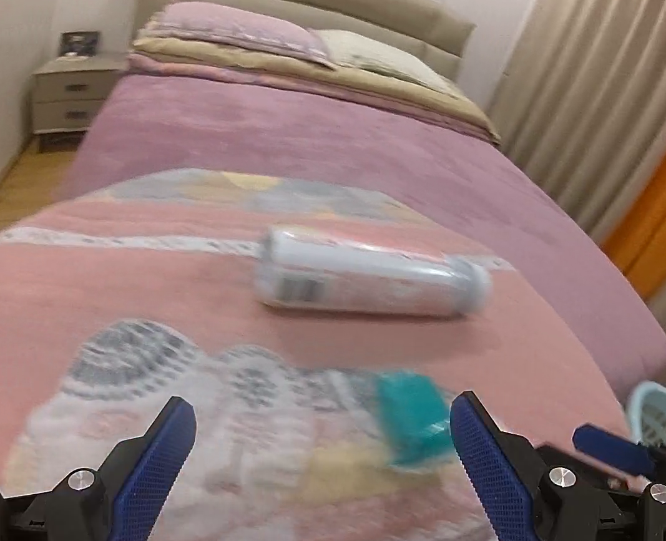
From the camera, how far is the pink blanket at 73,311? Answer: I'd estimate 18.0cm.
How far away from the viewer does the spot at pixel 603,119 sit? Answer: Around 162.9cm.
How far does the camera sit from the spot at pixel 156,136? Answer: Somewhere near 76.7cm.
Any idea how far the pink blanket at 73,311 is from the spot at pixel 187,155? Answer: 63.8cm
From where this photo was taken, how far away is the spot at pixel 187,155? Answer: Estimated at 73.9cm.
